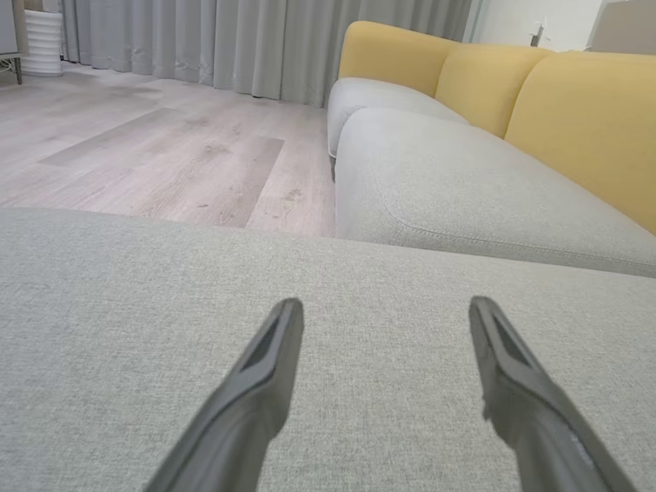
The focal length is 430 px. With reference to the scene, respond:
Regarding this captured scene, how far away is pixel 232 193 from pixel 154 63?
2.49 m

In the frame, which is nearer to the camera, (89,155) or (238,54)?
(89,155)

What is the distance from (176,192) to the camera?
145.9 cm

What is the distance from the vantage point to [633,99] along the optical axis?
3.018 feet

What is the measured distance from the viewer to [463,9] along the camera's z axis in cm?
332.5

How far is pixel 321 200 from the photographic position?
161.0cm

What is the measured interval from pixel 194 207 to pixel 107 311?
1149 millimetres

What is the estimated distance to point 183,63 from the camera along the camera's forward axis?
11.455ft

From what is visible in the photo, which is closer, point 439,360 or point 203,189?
point 439,360

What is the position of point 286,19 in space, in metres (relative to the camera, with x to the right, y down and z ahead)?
(-0.303, -1.701, 3.367)

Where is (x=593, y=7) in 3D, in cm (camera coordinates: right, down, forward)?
(106.6, -97.1, 163.6)

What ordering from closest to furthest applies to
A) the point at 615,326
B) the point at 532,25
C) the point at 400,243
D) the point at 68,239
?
the point at 615,326
the point at 68,239
the point at 400,243
the point at 532,25

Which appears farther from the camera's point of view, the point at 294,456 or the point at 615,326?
the point at 615,326

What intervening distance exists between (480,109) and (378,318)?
1803 millimetres

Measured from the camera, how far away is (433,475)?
18.2cm

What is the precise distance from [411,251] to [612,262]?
396 millimetres

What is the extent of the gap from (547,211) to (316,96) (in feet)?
10.37

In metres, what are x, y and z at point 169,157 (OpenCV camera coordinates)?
(-0.614, -0.343, 1.783)

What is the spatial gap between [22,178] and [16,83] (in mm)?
1577

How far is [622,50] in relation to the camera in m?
1.44

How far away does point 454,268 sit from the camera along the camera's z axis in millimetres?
392

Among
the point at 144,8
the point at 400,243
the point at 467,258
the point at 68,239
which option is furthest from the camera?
the point at 144,8

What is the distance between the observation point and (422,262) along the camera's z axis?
0.40 meters
